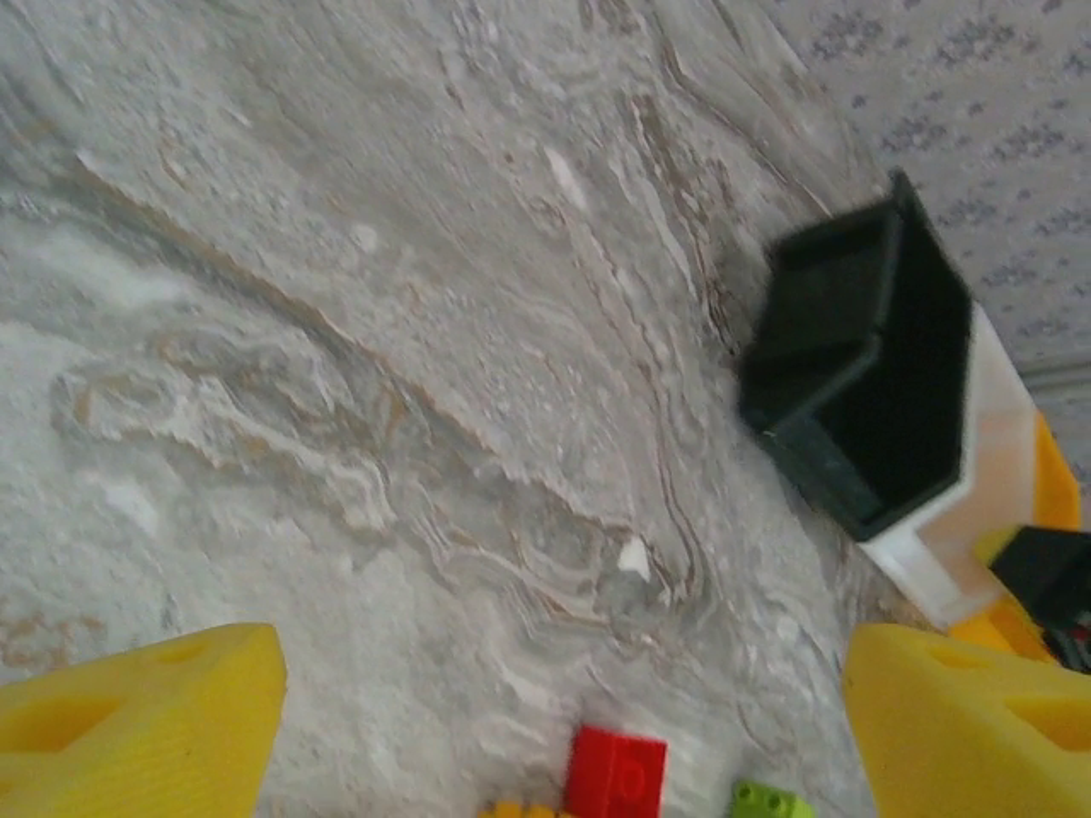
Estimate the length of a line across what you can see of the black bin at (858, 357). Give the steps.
True size: about 17.3 cm
Opposite edges: (789, 237), (938, 491)
Apparent size = sqrt((938 - 789)^2 + (491 - 237)^2) = 294 px
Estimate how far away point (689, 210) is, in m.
0.378
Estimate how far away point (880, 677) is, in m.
0.083
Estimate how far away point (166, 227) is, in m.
0.197
